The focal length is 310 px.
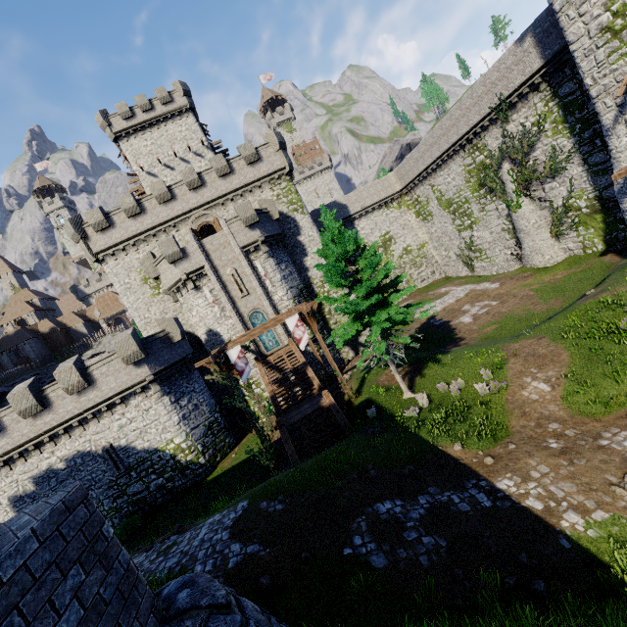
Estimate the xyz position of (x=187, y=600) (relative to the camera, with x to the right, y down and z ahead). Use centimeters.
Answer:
(-157, 357, 391)

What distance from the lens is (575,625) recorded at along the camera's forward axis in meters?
5.49

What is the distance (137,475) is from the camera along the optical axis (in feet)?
73.0

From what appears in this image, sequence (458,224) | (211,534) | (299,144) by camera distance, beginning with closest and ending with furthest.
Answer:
(211,534) → (458,224) → (299,144)

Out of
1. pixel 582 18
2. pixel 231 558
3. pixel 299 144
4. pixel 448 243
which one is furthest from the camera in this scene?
pixel 299 144

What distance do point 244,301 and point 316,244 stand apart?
989cm

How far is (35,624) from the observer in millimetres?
2463

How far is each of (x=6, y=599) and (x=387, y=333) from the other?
1549 centimetres

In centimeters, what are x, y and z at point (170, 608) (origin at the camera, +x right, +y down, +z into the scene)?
(-173, 359, 381)

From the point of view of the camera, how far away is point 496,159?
2727 cm

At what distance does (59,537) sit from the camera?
301cm

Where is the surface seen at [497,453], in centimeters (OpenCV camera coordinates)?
(646, 491, 1102)

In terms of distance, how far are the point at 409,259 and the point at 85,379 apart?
37058mm

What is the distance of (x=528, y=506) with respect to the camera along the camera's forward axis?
8.65 m

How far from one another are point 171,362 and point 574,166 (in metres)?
32.6

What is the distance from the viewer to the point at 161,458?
2252cm

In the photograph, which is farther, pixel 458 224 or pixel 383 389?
pixel 458 224

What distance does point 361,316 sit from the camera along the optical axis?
17047mm

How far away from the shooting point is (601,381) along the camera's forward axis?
1172 cm

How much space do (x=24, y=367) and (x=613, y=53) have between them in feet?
253

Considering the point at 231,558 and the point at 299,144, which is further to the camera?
the point at 299,144

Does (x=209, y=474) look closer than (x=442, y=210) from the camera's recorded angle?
Yes

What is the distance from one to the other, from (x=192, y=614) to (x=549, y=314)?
22.7 meters
